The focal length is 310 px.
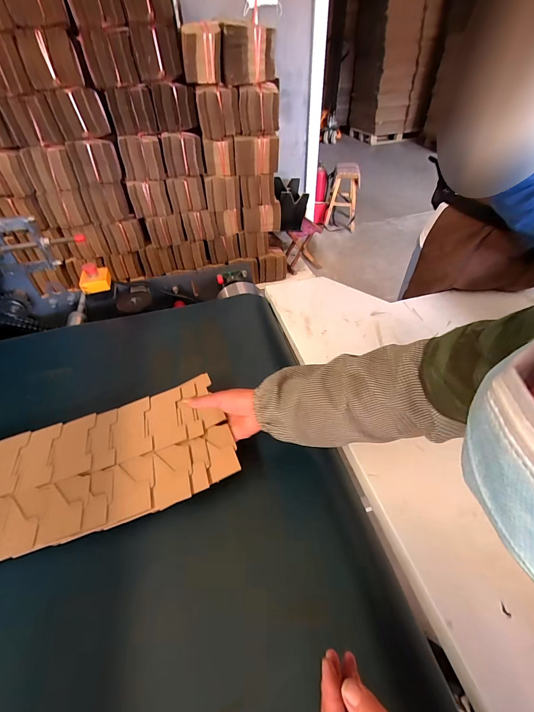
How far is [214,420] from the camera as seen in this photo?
539mm

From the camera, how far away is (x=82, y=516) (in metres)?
0.451

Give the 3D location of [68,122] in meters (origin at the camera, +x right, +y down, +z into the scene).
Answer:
(-0.989, -1.166, 1.547)

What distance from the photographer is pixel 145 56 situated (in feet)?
4.815

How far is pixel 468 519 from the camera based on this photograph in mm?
465

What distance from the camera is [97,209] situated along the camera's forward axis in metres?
1.829

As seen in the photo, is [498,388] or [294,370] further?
[294,370]

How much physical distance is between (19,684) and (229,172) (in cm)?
224.8

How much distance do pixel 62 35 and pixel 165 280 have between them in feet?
4.110

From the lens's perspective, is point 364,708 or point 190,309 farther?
point 190,309

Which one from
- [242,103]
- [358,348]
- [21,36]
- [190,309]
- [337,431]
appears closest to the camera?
[337,431]

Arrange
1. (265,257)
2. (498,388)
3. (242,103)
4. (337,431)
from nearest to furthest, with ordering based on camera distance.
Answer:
1. (498,388)
2. (337,431)
3. (242,103)
4. (265,257)

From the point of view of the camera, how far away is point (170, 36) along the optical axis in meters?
1.531

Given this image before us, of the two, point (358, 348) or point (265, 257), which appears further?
point (265, 257)

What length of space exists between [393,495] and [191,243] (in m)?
2.124

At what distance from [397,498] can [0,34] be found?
216.3cm

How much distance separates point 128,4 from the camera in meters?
1.293

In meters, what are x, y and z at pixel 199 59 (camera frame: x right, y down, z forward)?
(-0.323, -1.421, 1.484)

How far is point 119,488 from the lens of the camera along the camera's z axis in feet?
1.565

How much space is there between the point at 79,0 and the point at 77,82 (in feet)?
0.972

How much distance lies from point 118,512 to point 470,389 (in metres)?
0.482

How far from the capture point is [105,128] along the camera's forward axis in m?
1.627

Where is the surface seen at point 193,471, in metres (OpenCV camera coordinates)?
(-0.114, 0.180, 0.482)
